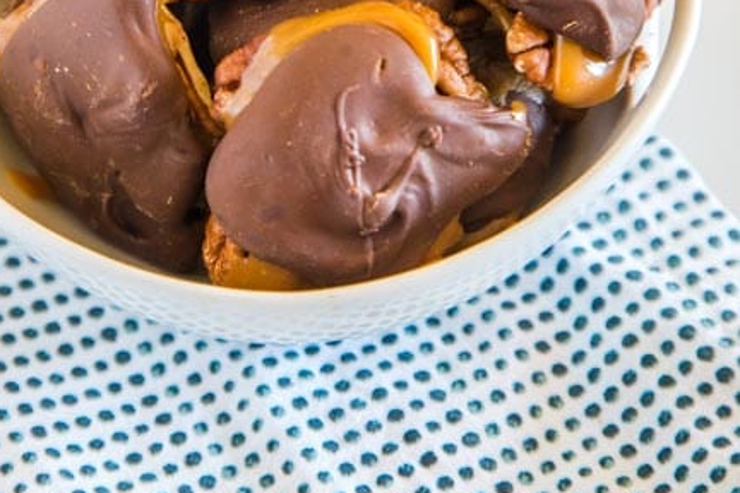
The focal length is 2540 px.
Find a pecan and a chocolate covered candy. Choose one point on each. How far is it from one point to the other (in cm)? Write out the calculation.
Pecan: at (242, 264), depth ≈ 46.5 cm
Chocolate covered candy: at (357, 158), depth ≈ 44.7 cm
Difference across the image ≈ 2.9 cm
Depth difference = 46.5 - 44.7 = 1.8 cm
Total distance = √(difference across the image² + depth difference²) = √(2.9² + 1.8²) = 3.4 cm
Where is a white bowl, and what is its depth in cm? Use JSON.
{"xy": [155, 291], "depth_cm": 46.1}
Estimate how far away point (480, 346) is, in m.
0.51
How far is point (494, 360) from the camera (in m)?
0.51
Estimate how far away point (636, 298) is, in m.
0.52
